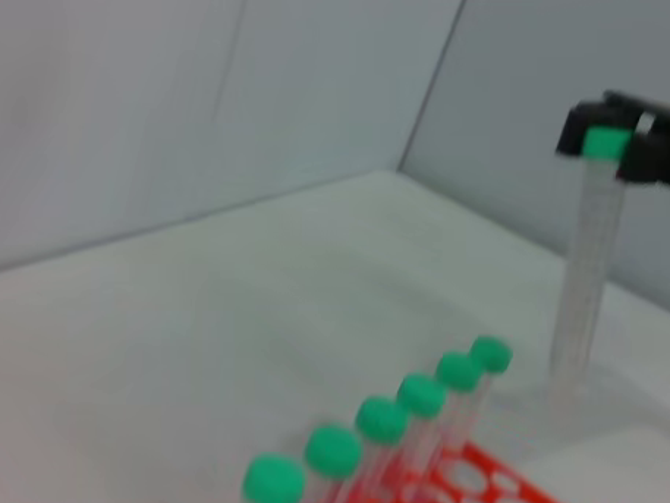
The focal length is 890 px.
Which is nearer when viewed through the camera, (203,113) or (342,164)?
(203,113)

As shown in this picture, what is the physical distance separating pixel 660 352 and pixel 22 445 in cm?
60.1

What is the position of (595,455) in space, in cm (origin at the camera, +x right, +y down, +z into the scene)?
(18.5, 14.5, 63.1)

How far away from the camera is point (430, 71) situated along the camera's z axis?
3.320 ft

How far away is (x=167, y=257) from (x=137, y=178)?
0.207 feet

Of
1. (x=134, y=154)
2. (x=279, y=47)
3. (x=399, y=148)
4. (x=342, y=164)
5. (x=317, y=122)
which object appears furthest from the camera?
(x=399, y=148)

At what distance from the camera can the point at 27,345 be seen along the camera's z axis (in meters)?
0.525

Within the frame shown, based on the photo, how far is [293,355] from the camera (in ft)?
2.011

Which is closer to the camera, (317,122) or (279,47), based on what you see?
(279,47)

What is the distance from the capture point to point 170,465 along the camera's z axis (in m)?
0.472

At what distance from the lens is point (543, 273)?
916mm

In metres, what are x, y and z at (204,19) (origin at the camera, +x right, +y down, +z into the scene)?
(-0.091, -0.162, 0.638)

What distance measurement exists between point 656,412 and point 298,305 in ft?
0.998

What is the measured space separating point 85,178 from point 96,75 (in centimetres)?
7.6

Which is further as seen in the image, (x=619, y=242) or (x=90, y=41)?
(x=619, y=242)

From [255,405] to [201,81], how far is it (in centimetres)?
25.8

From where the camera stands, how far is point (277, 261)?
2.411 feet

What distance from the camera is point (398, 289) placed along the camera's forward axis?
2.511 feet

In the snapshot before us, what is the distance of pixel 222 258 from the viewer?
707 mm

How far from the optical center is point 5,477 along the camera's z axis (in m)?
0.427

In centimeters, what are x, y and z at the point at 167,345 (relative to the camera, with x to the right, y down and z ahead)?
(-10.7, 6.0, 57.3)

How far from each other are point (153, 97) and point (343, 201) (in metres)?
0.314

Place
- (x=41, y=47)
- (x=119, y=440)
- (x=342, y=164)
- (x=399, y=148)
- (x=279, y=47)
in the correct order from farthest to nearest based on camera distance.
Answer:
(x=399, y=148) > (x=342, y=164) > (x=279, y=47) > (x=41, y=47) > (x=119, y=440)
